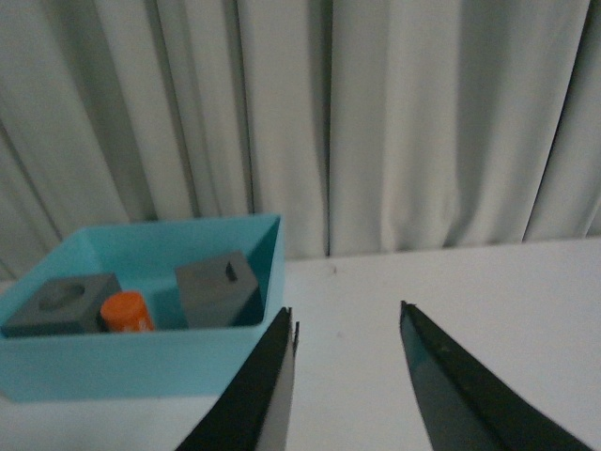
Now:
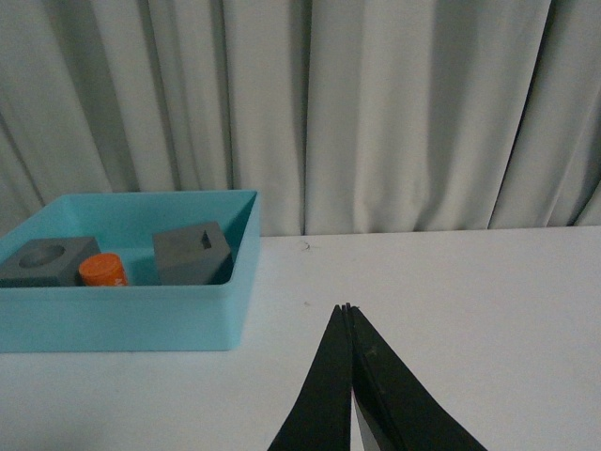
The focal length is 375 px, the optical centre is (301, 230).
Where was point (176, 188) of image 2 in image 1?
[194, 213]
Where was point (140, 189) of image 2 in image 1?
[157, 215]
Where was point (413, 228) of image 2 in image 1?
[443, 245]
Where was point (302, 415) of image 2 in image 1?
on the gripper
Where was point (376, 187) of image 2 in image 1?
[403, 204]
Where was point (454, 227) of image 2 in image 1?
[488, 242]
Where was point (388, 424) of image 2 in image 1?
on the gripper
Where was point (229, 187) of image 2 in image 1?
[250, 210]
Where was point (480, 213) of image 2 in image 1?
[514, 226]
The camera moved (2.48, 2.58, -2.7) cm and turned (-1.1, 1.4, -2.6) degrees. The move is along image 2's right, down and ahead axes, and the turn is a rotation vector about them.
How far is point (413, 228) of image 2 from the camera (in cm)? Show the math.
Match in image 1: (443, 245)
Lens distortion: small
Without the rotation = (443, 245) rotated by (1.1, -1.4, 2.6) degrees = (432, 244)
Parallax in x = 432 - 413 = 19 px
Pixels from centre = 432 - 301 = 131 px
Depth = (focal length · move right - pixels from centre · move ahead) / parallax = (375 · 2.48 - 131 · (-2.7)) / 19 = (930 - (-353.7)) / 19 = 1283.7 / 19 = 67.6 cm
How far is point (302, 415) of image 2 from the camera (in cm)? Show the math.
Match in image 1: it moves with the camera, so can't triangulate
Estimated depth ≈ 6.3 cm
